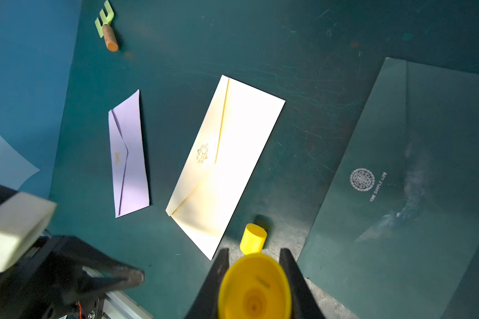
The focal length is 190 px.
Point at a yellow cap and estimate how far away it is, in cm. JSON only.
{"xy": [254, 236], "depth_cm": 20.9}
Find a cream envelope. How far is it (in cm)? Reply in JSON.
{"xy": [243, 111], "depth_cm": 25.6}
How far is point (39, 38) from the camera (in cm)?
51.3
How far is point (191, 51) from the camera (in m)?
0.321
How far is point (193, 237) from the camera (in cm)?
27.5
